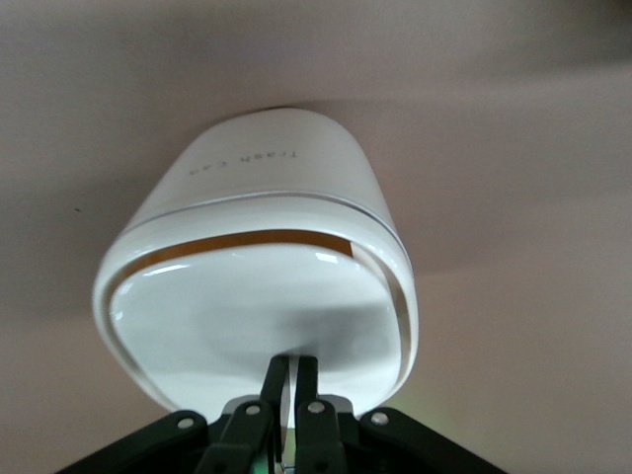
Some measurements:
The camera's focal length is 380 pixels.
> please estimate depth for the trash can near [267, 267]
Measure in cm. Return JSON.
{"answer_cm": 13.1}
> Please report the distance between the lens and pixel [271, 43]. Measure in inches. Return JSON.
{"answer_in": 8.6}
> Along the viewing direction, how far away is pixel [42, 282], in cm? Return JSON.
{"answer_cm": 31.9}
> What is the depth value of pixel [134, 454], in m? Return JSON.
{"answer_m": 0.089}
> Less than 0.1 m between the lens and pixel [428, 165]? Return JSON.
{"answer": false}
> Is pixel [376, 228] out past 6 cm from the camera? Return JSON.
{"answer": true}
